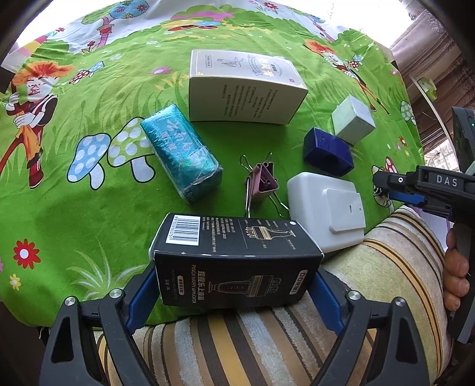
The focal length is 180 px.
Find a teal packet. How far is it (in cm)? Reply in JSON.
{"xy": [181, 154], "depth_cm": 10.7}
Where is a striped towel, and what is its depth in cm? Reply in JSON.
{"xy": [237, 341], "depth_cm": 8.2}
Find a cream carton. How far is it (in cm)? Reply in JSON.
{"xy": [246, 92], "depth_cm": 12.3}
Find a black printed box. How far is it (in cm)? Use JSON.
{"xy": [237, 255], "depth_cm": 8.0}
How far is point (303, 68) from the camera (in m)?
0.218
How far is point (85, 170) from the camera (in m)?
0.117
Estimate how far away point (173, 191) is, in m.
0.130
